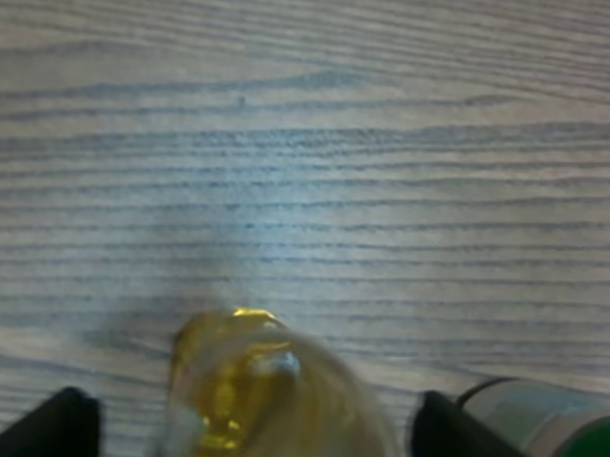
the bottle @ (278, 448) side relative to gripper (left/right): right
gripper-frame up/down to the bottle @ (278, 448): 3.1 in down
